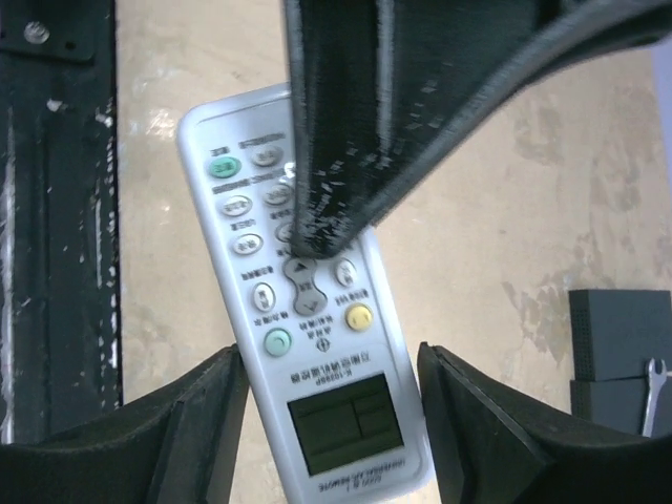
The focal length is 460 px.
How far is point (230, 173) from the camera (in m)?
0.13
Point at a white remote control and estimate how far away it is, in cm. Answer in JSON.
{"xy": [311, 312], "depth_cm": 13.2}
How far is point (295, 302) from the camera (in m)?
0.13
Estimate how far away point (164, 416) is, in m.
0.08
